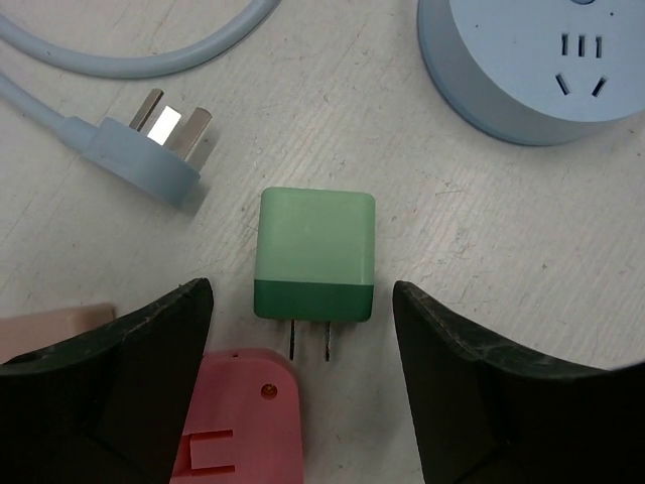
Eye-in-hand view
Question: Reading the image from its right edge, does the white adapter at pixel (540, 73) come later than the pink adapter at pixel (243, 436)?
Answer: no

Question: Suppose a calibration error shifted a marker from the pink adapter at pixel (243, 436) to the white adapter at pixel (540, 73). In which direction is the shift, left or right?
Answer: right

